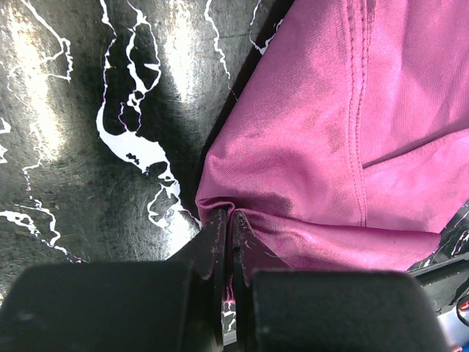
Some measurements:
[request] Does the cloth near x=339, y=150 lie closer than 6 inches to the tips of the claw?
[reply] Yes.
